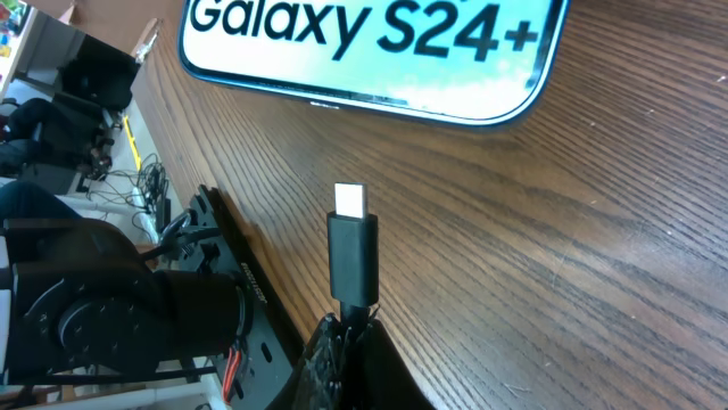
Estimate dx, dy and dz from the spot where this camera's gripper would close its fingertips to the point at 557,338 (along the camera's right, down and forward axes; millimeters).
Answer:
(97, 32, 86)

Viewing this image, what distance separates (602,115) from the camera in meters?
0.189

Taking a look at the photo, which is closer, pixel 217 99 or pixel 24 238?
pixel 24 238

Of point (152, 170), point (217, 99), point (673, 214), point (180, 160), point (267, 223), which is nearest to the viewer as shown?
point (673, 214)

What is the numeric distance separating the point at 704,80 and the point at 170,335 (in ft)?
1.031

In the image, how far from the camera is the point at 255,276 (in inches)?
12.15

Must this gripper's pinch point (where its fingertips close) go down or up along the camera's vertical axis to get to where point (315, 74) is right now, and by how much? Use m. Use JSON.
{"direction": "up", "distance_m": 0.058}

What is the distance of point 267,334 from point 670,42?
0.295 meters

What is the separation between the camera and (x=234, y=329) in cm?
27.2

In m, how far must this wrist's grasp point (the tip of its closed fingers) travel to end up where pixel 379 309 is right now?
0.155

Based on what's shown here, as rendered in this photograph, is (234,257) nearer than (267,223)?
Yes

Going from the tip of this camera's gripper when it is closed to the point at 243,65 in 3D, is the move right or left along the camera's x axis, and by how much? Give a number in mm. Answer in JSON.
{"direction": "left", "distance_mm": 23}

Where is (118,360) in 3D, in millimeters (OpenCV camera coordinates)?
(-136, 88, 206)

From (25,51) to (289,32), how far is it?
149.36 inches

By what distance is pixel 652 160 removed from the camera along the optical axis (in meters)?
0.173

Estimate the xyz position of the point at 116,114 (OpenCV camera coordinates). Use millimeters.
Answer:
(-2058, -749, 3078)

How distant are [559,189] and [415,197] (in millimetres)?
86

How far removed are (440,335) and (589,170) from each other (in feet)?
0.398

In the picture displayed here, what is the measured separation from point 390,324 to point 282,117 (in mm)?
221

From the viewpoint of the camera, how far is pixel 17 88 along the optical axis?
2.780m

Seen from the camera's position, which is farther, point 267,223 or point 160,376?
point 267,223

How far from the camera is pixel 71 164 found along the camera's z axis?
2.877 metres

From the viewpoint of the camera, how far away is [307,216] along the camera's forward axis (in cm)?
30.6

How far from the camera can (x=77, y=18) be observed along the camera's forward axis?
566mm

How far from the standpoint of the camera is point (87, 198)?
269.0 cm

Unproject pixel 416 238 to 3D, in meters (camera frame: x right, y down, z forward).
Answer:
(0.036, 0.023, 0.240)

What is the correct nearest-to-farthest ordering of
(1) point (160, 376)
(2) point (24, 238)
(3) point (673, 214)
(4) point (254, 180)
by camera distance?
1. (3) point (673, 214)
2. (2) point (24, 238)
3. (1) point (160, 376)
4. (4) point (254, 180)
